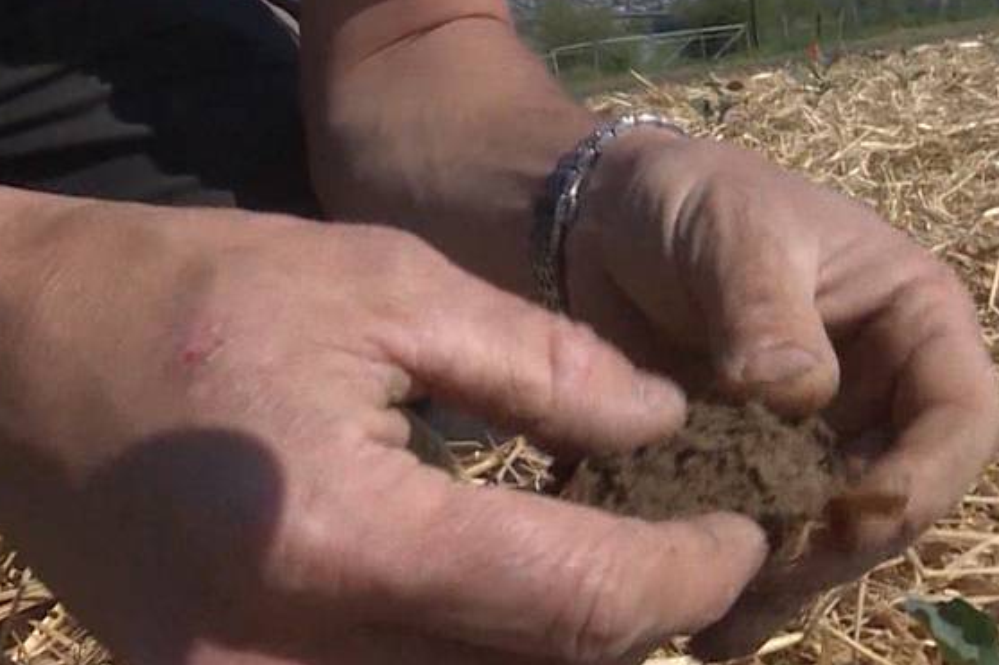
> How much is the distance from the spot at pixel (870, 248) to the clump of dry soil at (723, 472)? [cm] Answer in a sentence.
distance from the spot at pixel (870, 248) to the clump of dry soil at (723, 472) is roughly 9.8 centimetres
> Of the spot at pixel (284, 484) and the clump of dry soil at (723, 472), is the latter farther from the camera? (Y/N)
Y.
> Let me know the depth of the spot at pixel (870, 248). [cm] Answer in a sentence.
The spot at pixel (870, 248) is at a depth of 53.5 centimetres.
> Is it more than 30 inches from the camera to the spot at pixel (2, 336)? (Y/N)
N.
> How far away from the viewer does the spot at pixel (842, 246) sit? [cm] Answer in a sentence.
The spot at pixel (842, 246) appears at a camera distance of 53.2 centimetres.
